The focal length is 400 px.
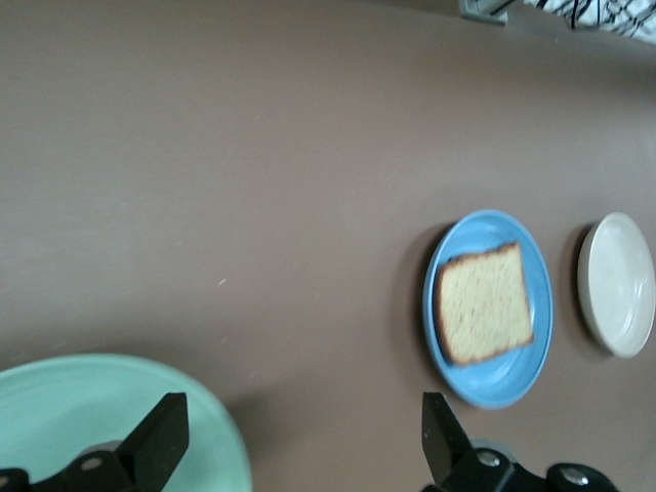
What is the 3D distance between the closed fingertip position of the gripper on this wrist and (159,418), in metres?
0.059

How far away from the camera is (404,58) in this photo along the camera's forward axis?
15.89 inches

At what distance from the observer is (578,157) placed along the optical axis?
57.2 cm

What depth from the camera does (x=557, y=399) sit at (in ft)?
1.610

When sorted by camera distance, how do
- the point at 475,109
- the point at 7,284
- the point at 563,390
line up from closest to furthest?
the point at 7,284, the point at 475,109, the point at 563,390

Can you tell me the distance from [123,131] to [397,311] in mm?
264

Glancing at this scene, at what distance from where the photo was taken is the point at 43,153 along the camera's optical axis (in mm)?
238

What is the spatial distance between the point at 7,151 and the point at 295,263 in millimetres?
196

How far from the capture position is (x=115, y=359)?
0.230 meters

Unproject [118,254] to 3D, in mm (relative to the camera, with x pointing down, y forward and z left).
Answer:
(3, 254, 137)

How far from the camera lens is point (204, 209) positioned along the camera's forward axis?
28.6 cm

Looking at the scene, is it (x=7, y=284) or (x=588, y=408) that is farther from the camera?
(x=588, y=408)

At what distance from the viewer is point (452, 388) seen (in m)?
0.398

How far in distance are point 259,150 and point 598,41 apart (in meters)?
0.641

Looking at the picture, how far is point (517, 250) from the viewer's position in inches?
17.11

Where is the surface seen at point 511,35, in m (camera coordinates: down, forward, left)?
(-0.279, 0.510, -0.234)

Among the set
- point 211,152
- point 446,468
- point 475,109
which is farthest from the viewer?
point 475,109

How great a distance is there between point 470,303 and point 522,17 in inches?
15.99

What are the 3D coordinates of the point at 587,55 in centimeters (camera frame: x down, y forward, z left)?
(-30.5, 61.6, -40.1)

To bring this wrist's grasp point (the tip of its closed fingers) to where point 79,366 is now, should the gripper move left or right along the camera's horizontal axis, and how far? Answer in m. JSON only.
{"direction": "left", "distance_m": 0.132}

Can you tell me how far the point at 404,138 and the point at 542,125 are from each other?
0.256 metres

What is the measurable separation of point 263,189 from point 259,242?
0.042 meters

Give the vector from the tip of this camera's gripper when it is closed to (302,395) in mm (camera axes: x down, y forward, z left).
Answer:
(52, 148, 12)

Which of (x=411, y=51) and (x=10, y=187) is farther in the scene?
(x=411, y=51)

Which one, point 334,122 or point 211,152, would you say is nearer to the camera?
point 211,152

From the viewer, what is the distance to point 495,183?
464 millimetres

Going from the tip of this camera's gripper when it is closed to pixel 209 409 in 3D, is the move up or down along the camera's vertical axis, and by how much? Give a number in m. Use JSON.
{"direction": "down", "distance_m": 0.041}
